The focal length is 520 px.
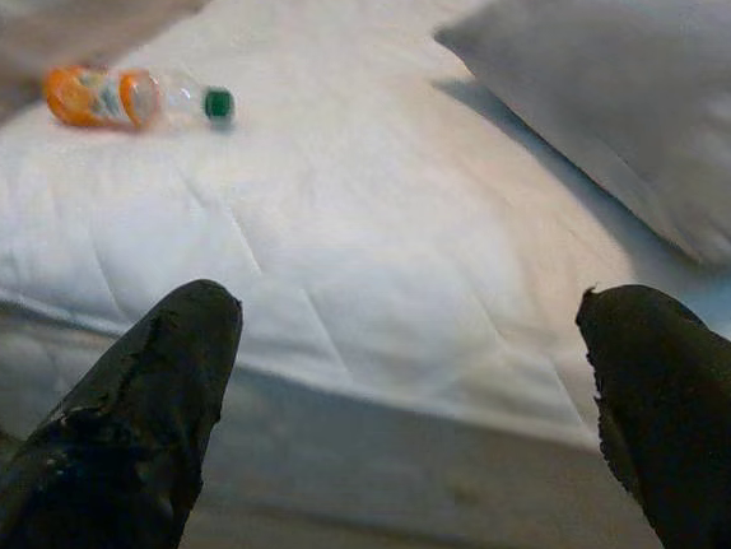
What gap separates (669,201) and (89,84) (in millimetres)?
519

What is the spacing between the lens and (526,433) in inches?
16.10

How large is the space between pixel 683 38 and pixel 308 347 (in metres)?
0.354

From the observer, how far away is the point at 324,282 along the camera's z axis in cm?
40.8

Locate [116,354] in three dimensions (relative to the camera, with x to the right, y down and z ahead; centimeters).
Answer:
(-3.4, 1.1, 7.1)

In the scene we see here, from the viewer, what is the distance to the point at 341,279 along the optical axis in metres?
0.405

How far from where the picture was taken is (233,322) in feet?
0.333

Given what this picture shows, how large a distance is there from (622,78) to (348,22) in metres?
0.531

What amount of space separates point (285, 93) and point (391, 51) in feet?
0.644

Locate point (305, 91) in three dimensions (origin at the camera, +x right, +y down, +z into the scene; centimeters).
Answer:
(-7.0, -21.1, 60.2)

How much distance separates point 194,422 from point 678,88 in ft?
1.286

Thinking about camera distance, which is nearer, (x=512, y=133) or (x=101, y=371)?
(x=101, y=371)

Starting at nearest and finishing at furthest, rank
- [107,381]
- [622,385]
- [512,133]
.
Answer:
[107,381], [622,385], [512,133]

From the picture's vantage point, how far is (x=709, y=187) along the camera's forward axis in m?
0.318

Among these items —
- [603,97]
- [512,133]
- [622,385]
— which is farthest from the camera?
[512,133]

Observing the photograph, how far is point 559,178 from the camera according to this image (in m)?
0.475

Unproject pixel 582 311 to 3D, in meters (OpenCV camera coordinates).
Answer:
(0.044, 0.008, 0.106)

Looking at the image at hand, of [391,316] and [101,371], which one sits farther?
[391,316]

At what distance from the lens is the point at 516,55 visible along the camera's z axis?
484mm

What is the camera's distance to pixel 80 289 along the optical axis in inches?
17.24

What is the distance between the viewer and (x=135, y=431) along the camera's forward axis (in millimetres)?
64

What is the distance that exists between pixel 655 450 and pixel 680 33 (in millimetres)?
401
